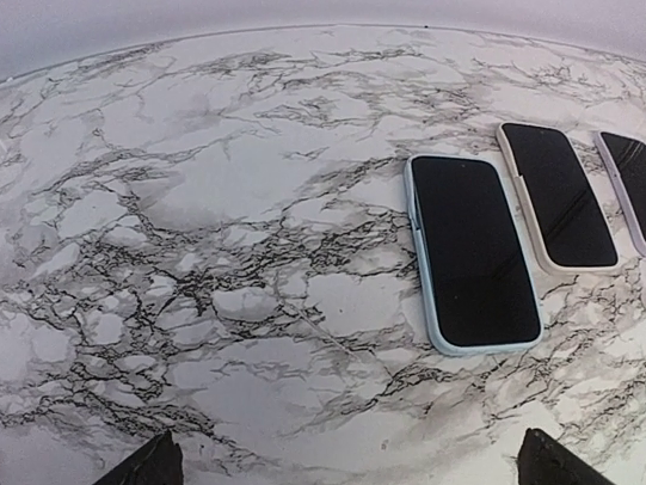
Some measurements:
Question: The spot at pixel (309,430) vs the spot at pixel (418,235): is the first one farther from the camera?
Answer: No

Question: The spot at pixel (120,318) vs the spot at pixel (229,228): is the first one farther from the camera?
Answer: No

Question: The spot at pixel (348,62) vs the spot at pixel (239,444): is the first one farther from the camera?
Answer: Yes

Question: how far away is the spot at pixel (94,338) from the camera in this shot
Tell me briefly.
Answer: Estimated at 9 inches.

